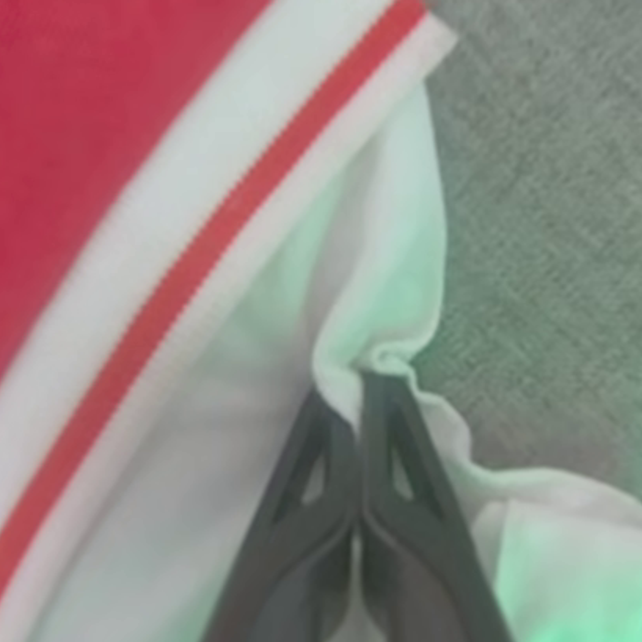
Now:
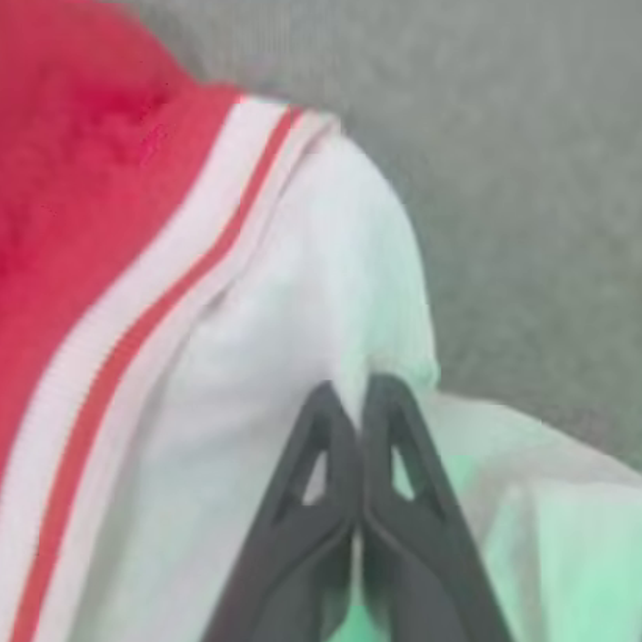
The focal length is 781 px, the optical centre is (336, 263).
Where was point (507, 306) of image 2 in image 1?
[590, 104]
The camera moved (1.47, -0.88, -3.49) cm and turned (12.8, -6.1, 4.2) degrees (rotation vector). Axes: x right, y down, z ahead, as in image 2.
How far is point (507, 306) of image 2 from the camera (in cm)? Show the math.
Match in image 1: (590, 104)
Lens distortion: small
Without the rotation = (590, 104) rotated by (-12.8, 6.1, -4.2) degrees = (672, 256)
Shift in x = 672 − 507 = 165 px
Pixels from centre = 672 − 336 = 336 px
Depth = (focal length × move right − pixels from centre × move ahead) ÷ shift = (781 × 1.47 − 336 × (-3.49)) ÷ 165 = (1148.07 − (-1172.64)) ÷ 165 = 2320.71 ÷ 165 = 14.1 cm
